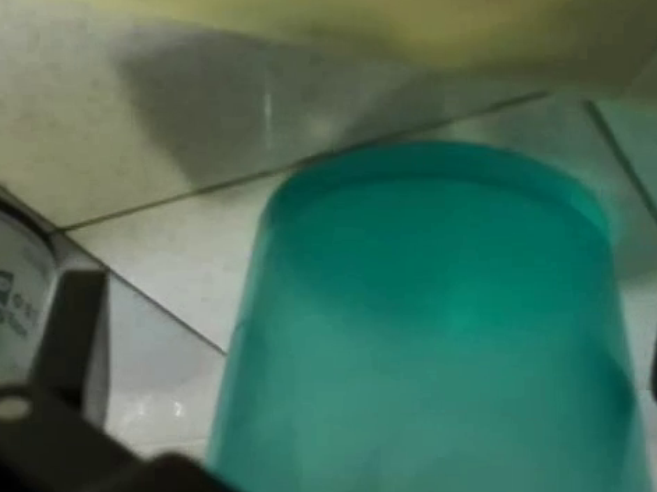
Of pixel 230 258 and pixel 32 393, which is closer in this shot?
pixel 32 393

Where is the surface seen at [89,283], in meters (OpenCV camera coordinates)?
(-0.035, 0.006, 0.146)

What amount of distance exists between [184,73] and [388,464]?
67 millimetres

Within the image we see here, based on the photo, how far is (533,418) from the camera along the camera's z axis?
0.478 feet

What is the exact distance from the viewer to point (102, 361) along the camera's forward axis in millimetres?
143

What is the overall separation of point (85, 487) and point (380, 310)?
0.07 meters

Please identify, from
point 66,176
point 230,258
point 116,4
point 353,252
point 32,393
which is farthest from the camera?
point 230,258

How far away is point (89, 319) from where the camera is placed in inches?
5.33

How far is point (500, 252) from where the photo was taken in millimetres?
161

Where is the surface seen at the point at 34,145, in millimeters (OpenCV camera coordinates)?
(-54, -18, 181)

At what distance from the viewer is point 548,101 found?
16.1 centimetres

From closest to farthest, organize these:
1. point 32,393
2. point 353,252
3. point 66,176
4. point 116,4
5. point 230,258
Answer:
1. point 32,393
2. point 116,4
3. point 353,252
4. point 66,176
5. point 230,258

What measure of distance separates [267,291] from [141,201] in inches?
1.61

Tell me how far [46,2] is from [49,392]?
63mm

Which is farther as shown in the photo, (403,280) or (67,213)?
(67,213)

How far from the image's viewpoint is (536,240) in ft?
0.54

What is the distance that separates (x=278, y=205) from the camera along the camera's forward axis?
18.2 centimetres

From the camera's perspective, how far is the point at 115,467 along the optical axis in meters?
0.10

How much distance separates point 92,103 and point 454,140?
6.0cm

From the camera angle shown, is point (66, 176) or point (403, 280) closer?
point (403, 280)

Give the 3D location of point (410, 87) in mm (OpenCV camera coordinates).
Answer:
(12, -25, 160)

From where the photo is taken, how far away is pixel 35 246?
20.5cm

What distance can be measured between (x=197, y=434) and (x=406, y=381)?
0.17m
